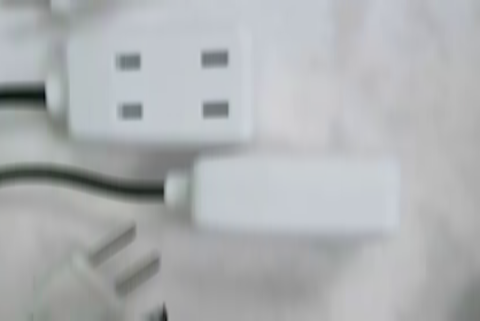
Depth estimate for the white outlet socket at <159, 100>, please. 0.123 metres
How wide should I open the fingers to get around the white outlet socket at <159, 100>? 0.027 metres
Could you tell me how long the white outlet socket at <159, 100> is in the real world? 0.044 metres
